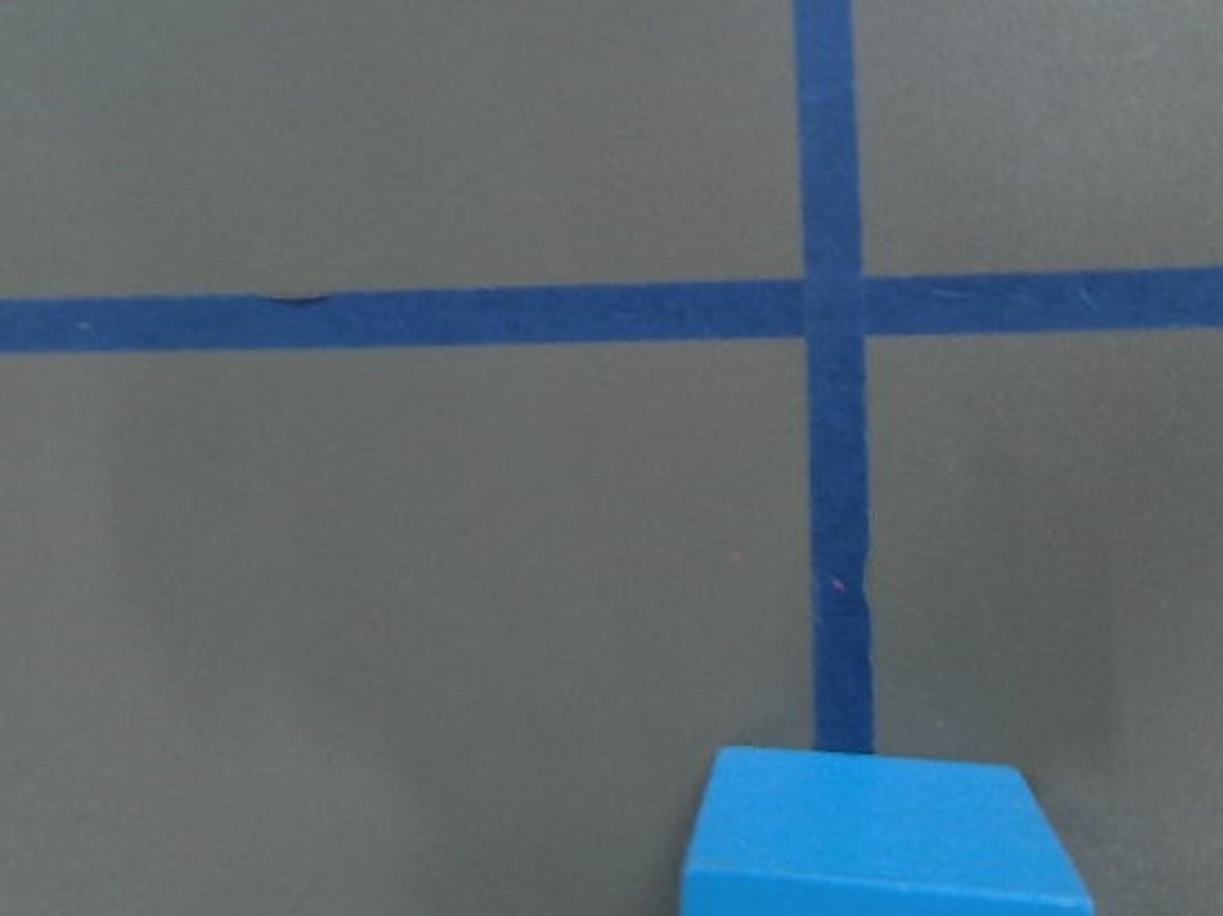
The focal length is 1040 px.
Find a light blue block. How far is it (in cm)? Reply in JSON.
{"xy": [811, 836], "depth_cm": 13.9}
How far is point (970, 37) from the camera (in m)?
0.18
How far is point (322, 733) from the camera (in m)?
0.19
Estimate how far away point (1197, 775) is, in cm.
17.1
